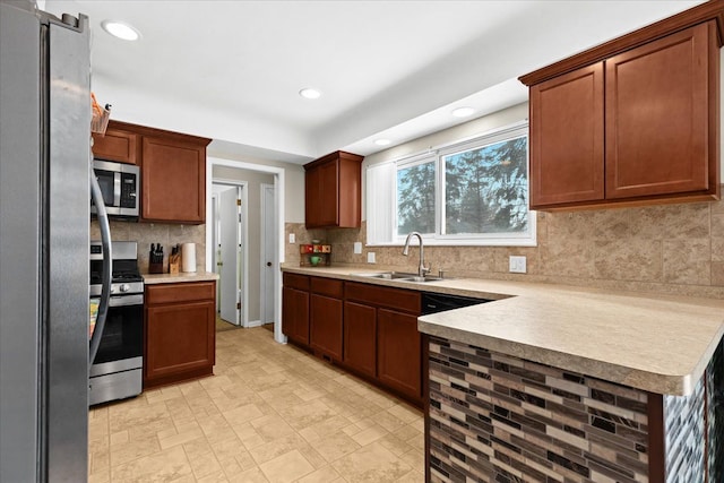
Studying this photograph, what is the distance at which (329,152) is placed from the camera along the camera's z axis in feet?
12.5

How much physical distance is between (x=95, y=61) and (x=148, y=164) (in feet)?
2.66

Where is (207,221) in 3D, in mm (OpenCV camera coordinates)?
(-1625, -214, 3574)

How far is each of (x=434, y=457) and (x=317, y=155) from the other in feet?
11.3

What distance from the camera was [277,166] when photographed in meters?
4.11

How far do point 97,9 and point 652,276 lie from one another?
11.1 ft

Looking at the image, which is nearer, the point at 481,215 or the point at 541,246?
the point at 541,246

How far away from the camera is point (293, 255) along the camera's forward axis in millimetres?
4195

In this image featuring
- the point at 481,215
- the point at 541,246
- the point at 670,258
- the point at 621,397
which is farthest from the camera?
the point at 481,215

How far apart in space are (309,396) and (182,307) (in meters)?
1.29

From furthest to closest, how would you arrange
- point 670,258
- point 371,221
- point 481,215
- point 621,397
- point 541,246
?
point 371,221 → point 481,215 → point 541,246 → point 670,258 → point 621,397

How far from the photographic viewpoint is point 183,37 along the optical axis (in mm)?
2166

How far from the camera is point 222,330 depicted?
460cm

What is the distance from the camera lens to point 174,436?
6.75ft

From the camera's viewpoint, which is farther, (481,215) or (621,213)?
(481,215)

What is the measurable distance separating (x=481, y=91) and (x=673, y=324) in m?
1.73

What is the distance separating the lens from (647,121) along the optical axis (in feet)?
5.21

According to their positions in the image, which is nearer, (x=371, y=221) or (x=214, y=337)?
(x=214, y=337)

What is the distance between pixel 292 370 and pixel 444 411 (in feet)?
7.76

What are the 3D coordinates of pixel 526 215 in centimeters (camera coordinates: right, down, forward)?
(120, -19, 248)

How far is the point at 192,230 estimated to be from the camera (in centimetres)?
345

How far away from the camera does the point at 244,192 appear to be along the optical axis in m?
4.73

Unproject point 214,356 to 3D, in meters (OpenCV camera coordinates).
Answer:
(-1.29, 1.01, 2.98)
